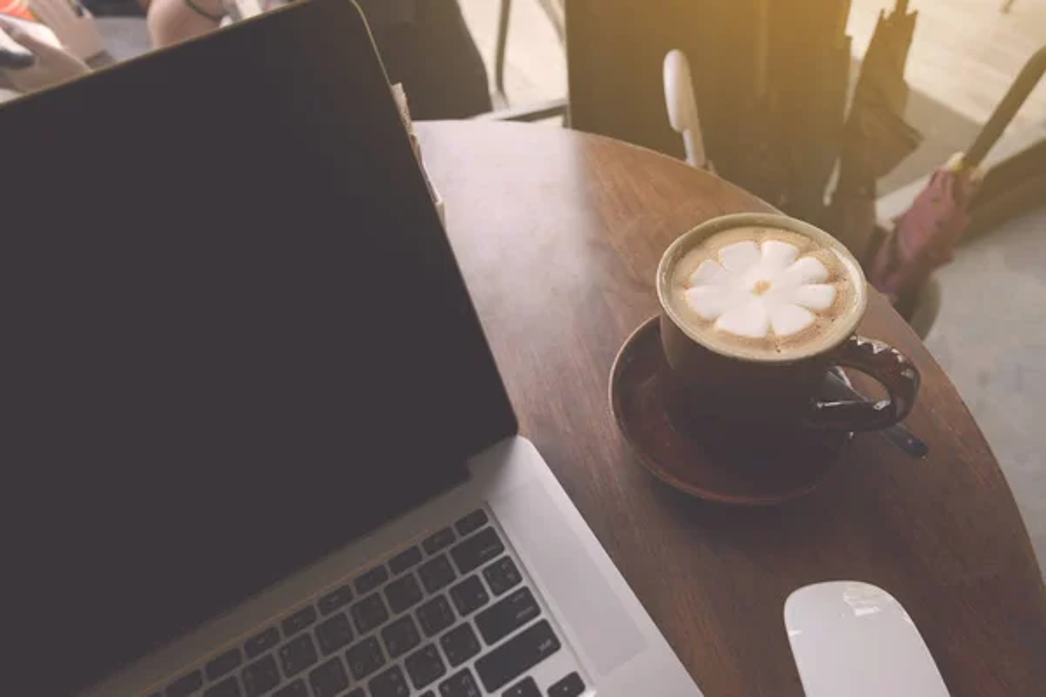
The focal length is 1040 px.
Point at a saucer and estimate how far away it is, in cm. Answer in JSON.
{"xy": [715, 445], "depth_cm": 47.9}
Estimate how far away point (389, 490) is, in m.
0.457
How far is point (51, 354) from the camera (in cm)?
37.6
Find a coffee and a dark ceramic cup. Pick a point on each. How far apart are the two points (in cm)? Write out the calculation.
Coffee: pixel (764, 293), depth: about 45.5 cm
Dark ceramic cup: pixel (776, 375), depth: about 43.1 cm
Offset in the image plane: about 3.5 cm
Depth offset = 45.5 - 43.1 = 2.4 cm
Straight-line distance = sqrt(offset in the image plane^2 + depth offset^2) = sqrt(3.5^2 + 2.4^2) = 4.2 cm
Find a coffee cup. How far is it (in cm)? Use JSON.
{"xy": [769, 330], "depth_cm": 44.4}
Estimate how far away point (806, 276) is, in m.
0.457
